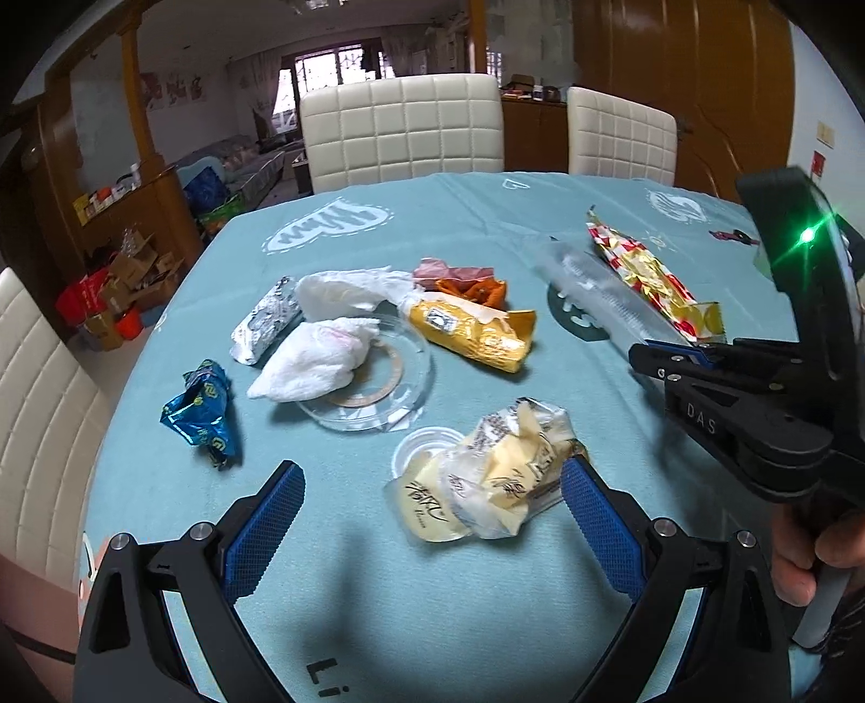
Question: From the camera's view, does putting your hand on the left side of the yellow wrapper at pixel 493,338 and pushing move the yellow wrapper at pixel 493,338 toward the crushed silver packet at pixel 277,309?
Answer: No.

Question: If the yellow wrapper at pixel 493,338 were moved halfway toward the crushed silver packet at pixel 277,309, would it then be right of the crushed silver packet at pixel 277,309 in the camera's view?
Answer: Yes.

